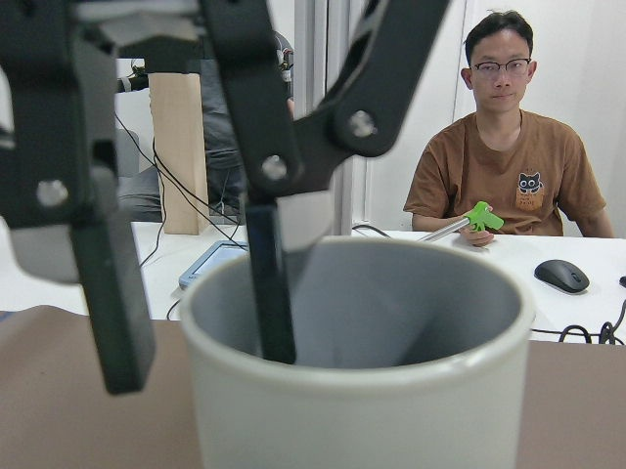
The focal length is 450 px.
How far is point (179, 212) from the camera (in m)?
1.15
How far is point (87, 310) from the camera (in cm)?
10.4
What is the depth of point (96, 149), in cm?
9.3
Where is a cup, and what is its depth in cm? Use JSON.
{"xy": [405, 378], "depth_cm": 8.5}
